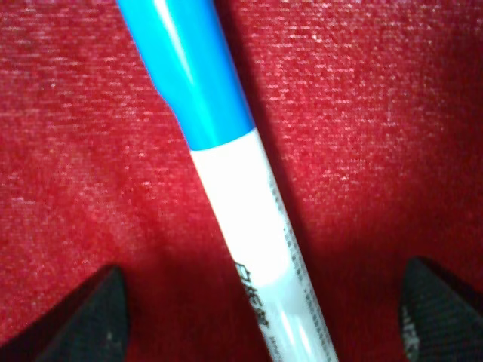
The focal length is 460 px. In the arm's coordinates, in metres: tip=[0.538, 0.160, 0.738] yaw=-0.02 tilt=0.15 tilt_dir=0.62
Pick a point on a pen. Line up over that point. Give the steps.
Pen: at (176, 34)
Spot straight below the gripper: (258, 295)
Offset right in the picture: about -0.018 m
Offset up in the picture: about 0.068 m
Picture right, in the arm's axes = (cos(yaw), sin(yaw)) = (cos(-0.02), sin(-0.02)) = (1.000, -0.020)
Picture up, in the arm's axes = (-sin(yaw), cos(yaw)) = (0.020, 1.000)
Move = offset right * picture right + offset up * picture up = -0.018 * (1.000, -0.020) + 0.068 * (0.020, 1.000) = (-0.017, 0.068) m
New position = tip + move = (0.538, 0.160) + (-0.017, 0.068) = (0.521, 0.228) m
Distance to move = sqrt((-0.017)^2 + 0.068^2) = 0.070 m
Lined up before moving (within 0.02 m)? 0.070 >= 0.02, so no
